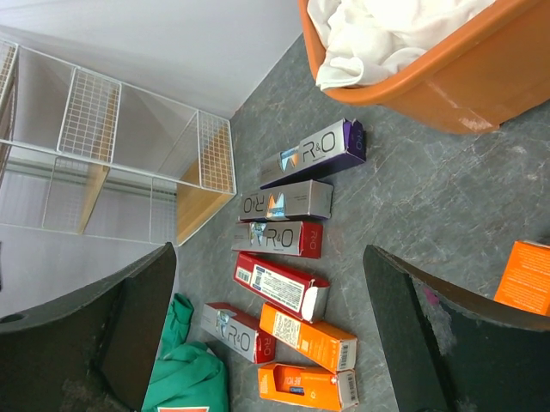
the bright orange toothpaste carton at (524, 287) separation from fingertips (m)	0.215
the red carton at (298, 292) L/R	right
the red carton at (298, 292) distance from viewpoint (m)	0.442
